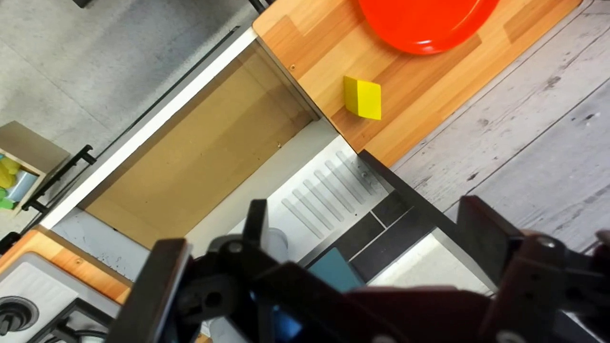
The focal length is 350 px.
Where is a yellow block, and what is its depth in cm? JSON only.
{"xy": [364, 98], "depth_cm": 39.2}
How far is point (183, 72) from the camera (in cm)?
90.8
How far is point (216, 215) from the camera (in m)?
0.53
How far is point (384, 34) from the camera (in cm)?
39.5
